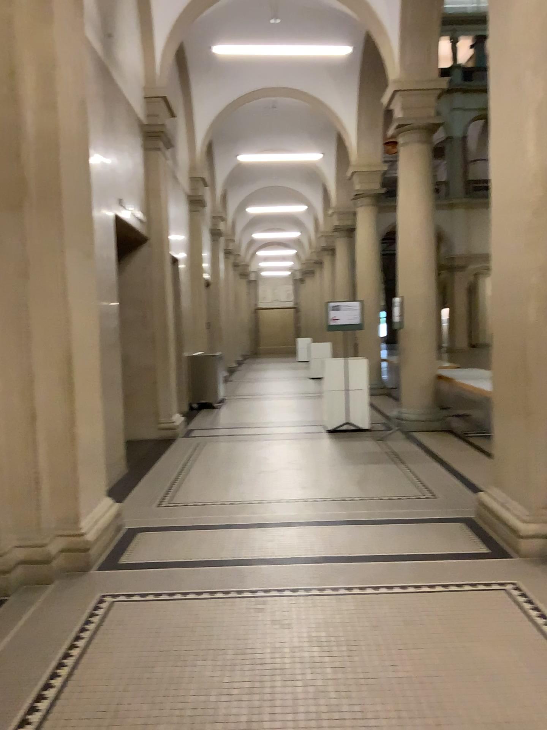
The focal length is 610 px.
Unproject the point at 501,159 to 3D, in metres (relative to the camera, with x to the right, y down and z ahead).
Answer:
(1.44, -1.29, 3.87)

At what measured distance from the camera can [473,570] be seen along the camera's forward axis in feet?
11.8

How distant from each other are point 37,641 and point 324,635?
1.39 m

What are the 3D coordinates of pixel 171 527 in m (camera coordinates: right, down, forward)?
(-0.77, 1.22, 4.52)

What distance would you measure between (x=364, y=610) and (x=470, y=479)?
2.05 meters

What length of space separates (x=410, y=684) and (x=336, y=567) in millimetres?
1197

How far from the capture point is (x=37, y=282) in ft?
12.3

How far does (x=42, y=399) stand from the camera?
3760 millimetres

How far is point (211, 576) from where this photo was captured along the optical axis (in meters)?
3.64

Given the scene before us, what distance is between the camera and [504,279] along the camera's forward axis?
13.1 feet

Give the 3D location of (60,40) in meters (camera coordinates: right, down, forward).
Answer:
(-1.33, -2.00, 3.76)

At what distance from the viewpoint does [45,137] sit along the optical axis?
3768 millimetres

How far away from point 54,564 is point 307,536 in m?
1.66

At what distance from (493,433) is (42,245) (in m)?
3.30

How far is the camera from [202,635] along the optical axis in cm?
294

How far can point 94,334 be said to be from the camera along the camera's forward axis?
4117 mm

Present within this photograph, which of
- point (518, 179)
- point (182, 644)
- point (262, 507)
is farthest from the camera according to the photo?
point (262, 507)

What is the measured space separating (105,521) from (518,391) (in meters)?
2.97

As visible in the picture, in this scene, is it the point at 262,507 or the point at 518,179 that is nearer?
the point at 518,179

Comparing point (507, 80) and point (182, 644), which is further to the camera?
point (507, 80)

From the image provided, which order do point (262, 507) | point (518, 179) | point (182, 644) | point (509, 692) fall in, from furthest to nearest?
point (262, 507) → point (518, 179) → point (182, 644) → point (509, 692)

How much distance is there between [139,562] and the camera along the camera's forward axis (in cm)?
389
